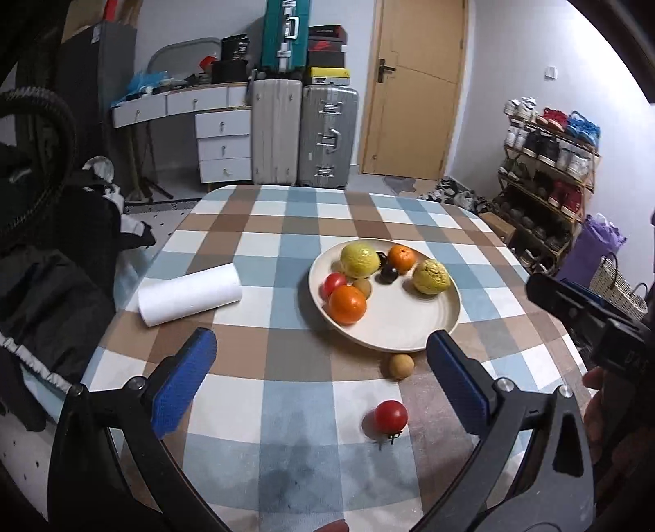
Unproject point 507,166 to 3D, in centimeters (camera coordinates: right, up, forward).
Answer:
(123.0, 59.0, 124.0)

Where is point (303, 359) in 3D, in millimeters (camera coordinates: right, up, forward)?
(-18, -104, 240)

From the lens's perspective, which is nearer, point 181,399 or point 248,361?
point 181,399

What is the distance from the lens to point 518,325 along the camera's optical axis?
285 mm

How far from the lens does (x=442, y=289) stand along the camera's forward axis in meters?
0.303

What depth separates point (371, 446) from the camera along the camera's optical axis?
16.9 centimetres

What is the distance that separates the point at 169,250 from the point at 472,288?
1.620 ft

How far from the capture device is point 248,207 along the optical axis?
49.4 cm

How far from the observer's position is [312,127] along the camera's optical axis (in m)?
1.400

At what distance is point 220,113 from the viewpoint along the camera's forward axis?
49.36 inches

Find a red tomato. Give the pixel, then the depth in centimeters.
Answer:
(391,416), 17.0 centimeters

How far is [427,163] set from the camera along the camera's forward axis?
2198mm

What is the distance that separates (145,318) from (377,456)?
269 mm

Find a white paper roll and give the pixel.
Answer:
(189, 295)

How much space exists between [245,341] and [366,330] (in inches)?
5.24

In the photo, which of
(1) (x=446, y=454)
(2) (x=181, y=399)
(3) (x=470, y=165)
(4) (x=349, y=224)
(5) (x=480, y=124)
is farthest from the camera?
(3) (x=470, y=165)

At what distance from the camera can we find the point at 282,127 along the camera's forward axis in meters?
1.378

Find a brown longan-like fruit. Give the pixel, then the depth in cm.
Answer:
(400, 366), 21.8 cm

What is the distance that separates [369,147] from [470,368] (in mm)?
2239

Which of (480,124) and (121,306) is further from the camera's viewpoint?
(480,124)
